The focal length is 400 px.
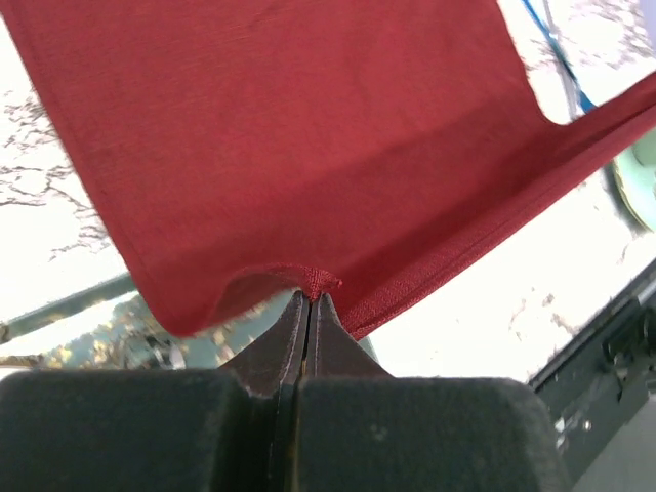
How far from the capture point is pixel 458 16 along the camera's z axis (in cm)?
44.5

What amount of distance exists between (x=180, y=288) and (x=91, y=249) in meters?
0.065

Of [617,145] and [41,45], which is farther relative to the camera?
[617,145]

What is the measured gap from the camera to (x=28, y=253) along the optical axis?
26.0 centimetres

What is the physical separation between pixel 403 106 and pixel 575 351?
36.9 centimetres

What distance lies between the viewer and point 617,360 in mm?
516

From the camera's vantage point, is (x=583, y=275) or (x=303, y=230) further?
(x=583, y=275)

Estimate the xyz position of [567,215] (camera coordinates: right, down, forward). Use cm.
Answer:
(30.1, -4.5, 50.7)

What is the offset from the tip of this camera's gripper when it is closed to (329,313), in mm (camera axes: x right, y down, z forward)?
(6, -1, -33)

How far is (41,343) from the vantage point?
255 millimetres

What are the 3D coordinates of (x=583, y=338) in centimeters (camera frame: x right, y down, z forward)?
(32.1, 11.2, 50.5)

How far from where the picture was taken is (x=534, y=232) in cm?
47.7

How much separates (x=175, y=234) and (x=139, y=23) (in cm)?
16.2

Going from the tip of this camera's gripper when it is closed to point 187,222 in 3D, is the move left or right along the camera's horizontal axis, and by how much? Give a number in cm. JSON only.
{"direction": "left", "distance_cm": 10.2}

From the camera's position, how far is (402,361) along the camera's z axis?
0.382 meters

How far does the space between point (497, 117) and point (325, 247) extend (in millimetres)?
273

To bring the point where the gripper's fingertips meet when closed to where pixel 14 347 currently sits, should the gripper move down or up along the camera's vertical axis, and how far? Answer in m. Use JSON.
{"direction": "down", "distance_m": 0.042}

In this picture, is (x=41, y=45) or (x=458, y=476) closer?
(x=458, y=476)

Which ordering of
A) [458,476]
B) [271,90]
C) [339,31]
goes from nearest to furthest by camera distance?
1. [458,476]
2. [271,90]
3. [339,31]

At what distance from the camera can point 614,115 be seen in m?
0.365

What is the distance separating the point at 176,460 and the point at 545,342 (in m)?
0.525

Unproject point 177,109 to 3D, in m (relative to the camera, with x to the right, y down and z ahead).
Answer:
(-0.118, -0.109, 0.307)

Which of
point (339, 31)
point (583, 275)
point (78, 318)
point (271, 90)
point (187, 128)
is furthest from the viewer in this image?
point (583, 275)

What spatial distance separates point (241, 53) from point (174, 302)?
0.210 metres

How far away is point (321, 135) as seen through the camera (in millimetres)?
359

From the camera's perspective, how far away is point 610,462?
50.4cm

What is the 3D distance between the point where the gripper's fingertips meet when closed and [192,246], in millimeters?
179
